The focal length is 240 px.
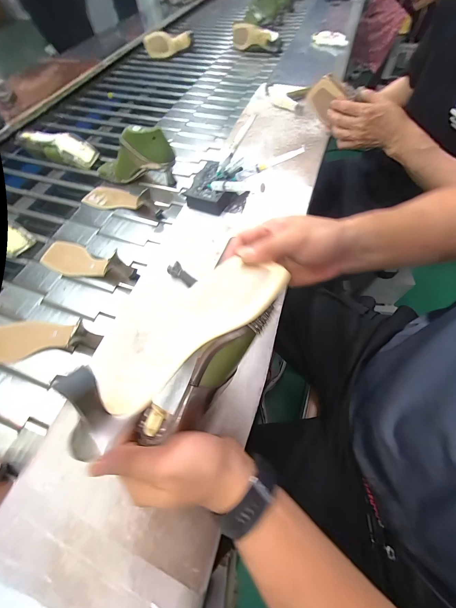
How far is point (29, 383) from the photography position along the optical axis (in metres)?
0.405

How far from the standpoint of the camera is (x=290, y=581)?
18.2 cm

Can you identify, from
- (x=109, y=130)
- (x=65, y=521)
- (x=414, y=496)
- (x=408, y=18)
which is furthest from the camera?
(x=408, y=18)

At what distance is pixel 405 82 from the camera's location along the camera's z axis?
634 millimetres

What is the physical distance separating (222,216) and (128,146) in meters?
0.300

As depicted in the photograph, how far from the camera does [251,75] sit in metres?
0.973

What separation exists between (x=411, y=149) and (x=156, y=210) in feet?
1.851

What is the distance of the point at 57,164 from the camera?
2.299 feet

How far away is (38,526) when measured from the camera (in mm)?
268

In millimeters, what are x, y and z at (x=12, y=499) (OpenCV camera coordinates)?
(-249, 226, 281)

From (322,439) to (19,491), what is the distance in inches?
17.82

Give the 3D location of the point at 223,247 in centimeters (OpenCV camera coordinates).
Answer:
(-0.9, -10.7, 44.6)

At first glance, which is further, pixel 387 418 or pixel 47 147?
pixel 47 147

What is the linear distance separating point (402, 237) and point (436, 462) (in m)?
0.235

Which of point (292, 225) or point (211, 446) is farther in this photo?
point (292, 225)

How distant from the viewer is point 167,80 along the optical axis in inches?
38.97

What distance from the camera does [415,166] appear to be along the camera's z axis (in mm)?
510

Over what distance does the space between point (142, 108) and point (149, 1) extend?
5.268 ft

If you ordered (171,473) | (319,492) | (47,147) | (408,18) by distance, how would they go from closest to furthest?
(171,473), (319,492), (47,147), (408,18)

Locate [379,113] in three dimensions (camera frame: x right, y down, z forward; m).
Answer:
(0.305, -0.384, 0.471)

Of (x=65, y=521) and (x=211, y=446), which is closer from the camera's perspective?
(x=211, y=446)

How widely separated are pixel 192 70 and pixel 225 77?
190 mm

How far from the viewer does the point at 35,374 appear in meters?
0.411
